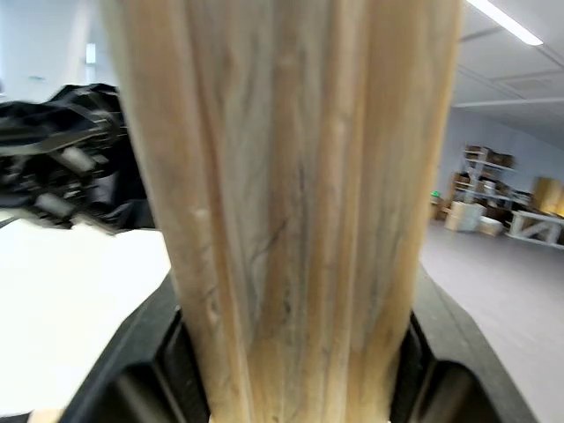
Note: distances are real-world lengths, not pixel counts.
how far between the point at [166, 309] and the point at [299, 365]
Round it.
That's roughly 3 cm.

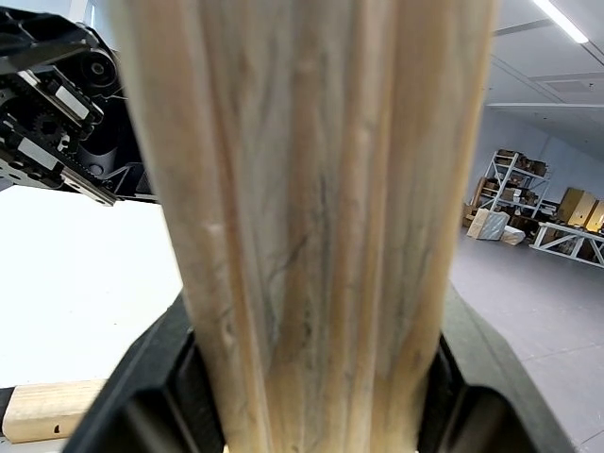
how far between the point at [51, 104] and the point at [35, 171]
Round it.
That's roughly 4 cm.

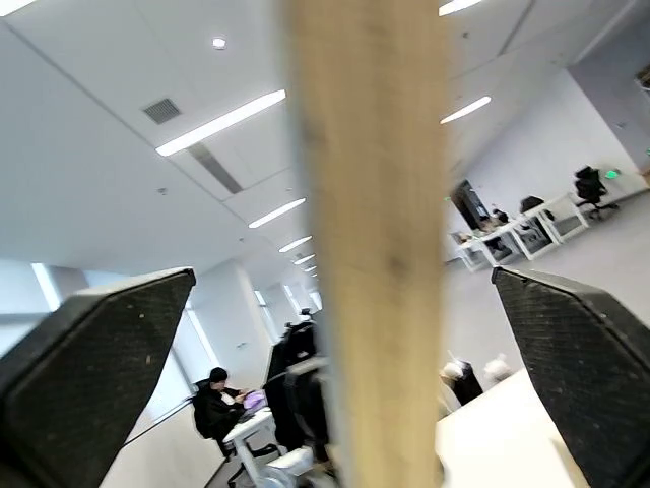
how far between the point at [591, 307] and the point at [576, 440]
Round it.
That's roughly 3 cm.

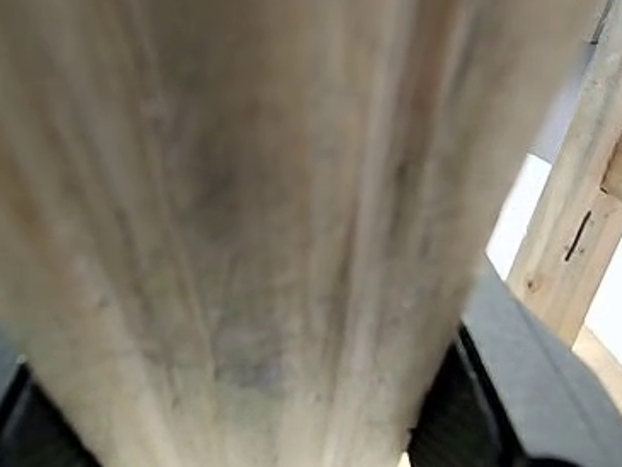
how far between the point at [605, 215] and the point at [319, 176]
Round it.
That's roughly 23 cm.

